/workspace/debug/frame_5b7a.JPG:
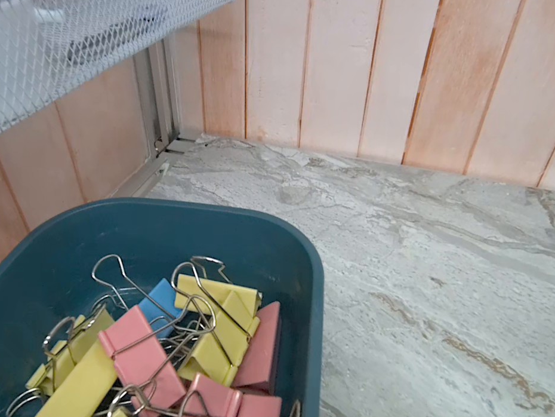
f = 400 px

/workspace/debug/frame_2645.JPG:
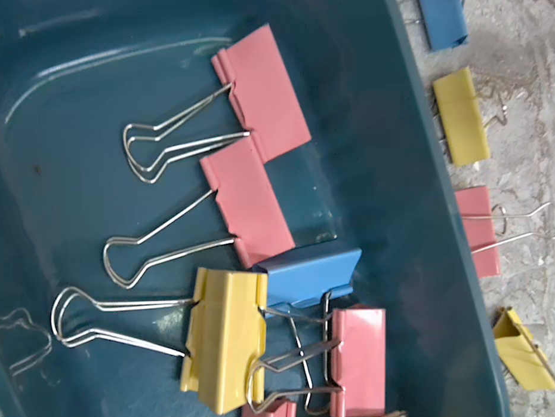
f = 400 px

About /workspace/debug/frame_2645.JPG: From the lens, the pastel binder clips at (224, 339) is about 6.0 inches away.
